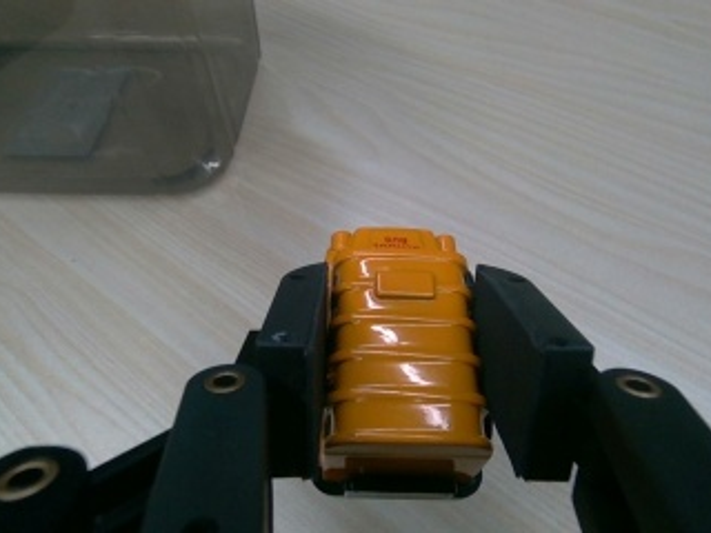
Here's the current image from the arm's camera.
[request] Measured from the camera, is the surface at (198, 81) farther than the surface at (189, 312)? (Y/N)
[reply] Y
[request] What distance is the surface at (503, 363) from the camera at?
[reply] The camera is 3.3 inches from the surface at (503, 363).
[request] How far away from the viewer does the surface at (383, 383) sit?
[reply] 3.4 inches.
